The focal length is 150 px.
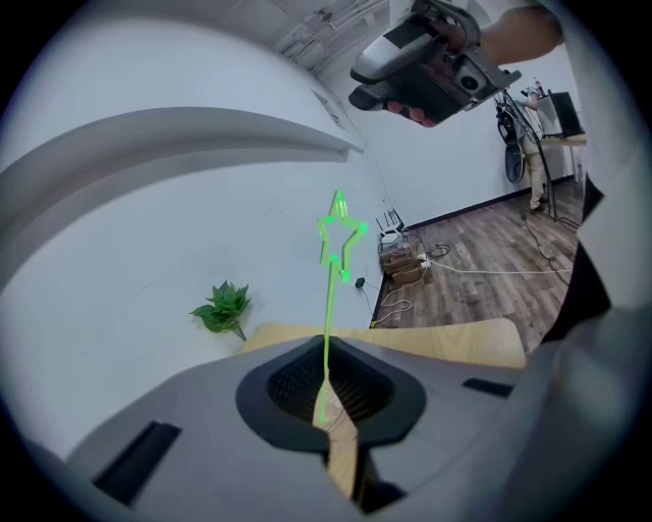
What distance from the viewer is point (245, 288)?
46.2 cm

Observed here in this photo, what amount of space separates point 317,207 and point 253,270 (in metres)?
0.599

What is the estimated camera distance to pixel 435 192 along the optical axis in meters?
1.957

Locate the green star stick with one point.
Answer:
(328, 305)

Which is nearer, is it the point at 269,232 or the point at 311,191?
the point at 269,232

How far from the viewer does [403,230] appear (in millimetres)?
1662

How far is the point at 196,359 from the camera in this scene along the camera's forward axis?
0.308m

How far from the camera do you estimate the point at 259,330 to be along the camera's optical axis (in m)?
0.460

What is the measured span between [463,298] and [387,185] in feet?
6.359

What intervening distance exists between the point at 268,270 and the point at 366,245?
1.046 metres

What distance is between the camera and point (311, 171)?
1.005 meters

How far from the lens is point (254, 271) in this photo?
530 millimetres

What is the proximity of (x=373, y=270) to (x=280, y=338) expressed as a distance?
3.889 feet

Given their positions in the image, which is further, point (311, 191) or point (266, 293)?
point (311, 191)

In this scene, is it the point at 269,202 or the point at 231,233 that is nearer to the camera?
the point at 231,233

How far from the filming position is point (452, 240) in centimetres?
160.3

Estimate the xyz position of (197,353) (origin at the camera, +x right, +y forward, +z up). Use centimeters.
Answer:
(-36.3, 31.7, -26.0)

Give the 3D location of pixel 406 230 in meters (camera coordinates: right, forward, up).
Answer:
(0.951, 1.683, 0.354)
